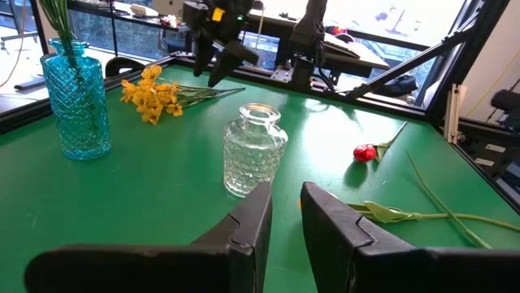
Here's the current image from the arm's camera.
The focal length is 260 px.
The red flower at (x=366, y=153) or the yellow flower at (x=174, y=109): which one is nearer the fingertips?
The red flower is the closer one.
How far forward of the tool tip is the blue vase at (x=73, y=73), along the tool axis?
Around 195 mm forward.
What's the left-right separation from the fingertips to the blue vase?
Just about 215 mm to the left.
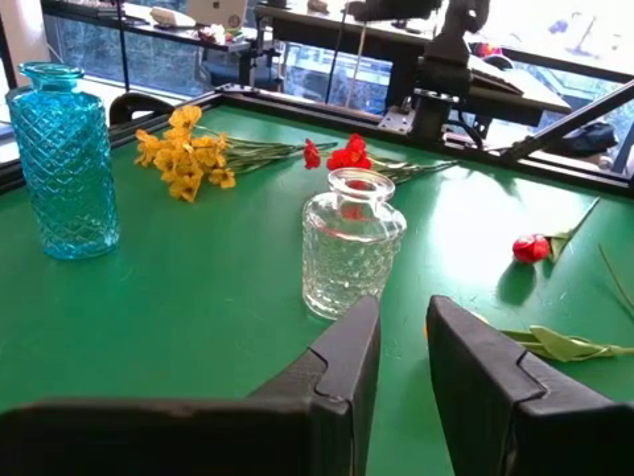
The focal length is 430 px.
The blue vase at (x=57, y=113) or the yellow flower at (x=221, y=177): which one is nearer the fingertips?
The blue vase is the closer one.
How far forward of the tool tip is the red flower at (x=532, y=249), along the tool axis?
Around 313 mm forward.
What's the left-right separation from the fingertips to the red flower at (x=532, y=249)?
Just about 161 mm to the right.
